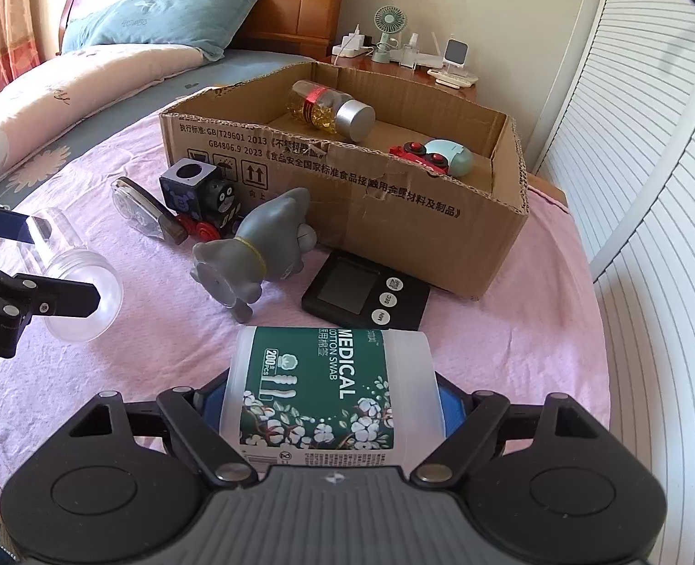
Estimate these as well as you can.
The distance from the toy train at (200, 201) to the translucent swab container at (333, 393) is 15.1cm.
Out of the translucent swab container at (333, 393) and the toy train at (200, 201), closest to the camera is the translucent swab container.
Taking depth into account, the point at (368, 450) and the cardboard box at (346, 201) are 13.9cm apart.
The camera is separated from the cardboard box at (346, 201) by 19.4cm.
Of the point at (544, 135) and the point at (599, 180), the more remote from the camera is the point at (544, 135).
The point at (548, 363) is at a depth of 19.4cm.
Of the two, the point at (362, 167) and the point at (368, 450), the farther is the point at (362, 167).
